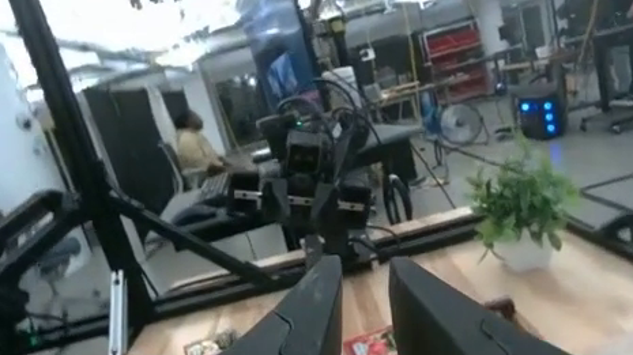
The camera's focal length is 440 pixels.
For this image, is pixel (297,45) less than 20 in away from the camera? no
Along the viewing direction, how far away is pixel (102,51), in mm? about 4108 mm
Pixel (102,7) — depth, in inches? about 158.9 in
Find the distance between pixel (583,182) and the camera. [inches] about 127.0 in
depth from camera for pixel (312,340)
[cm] about 6.5 cm
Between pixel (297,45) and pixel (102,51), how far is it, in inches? about 143.9 in
